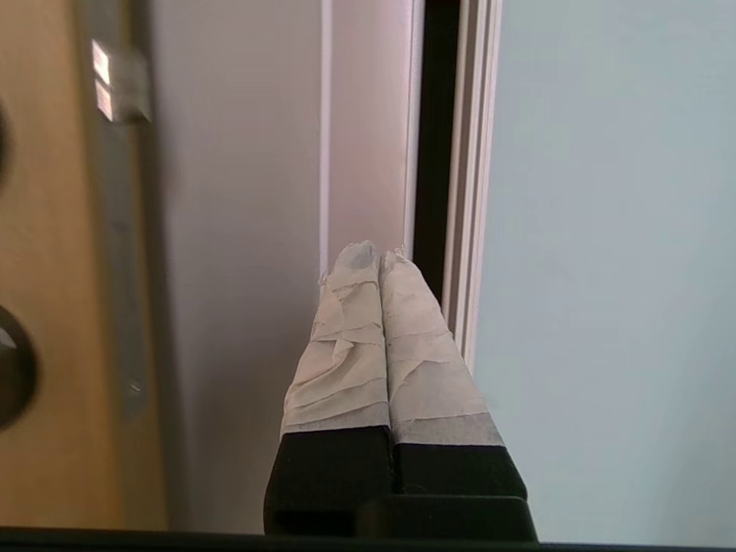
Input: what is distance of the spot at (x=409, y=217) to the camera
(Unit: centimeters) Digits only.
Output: 29
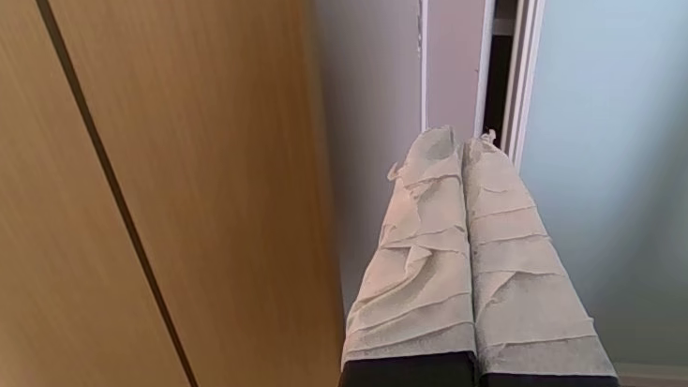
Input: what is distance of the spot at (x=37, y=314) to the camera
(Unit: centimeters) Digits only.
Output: 49
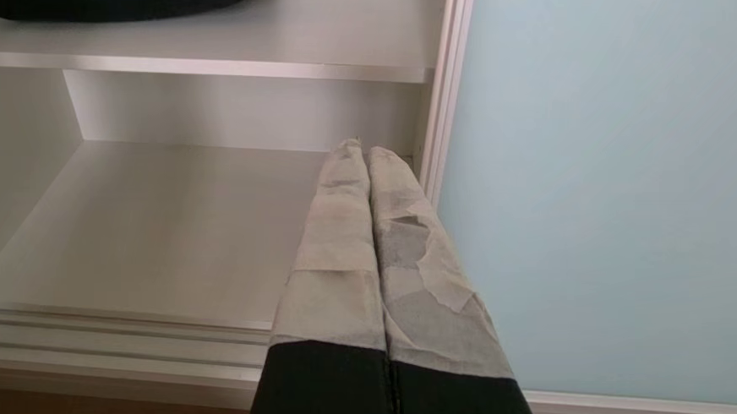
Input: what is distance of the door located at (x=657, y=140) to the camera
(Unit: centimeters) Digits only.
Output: 54
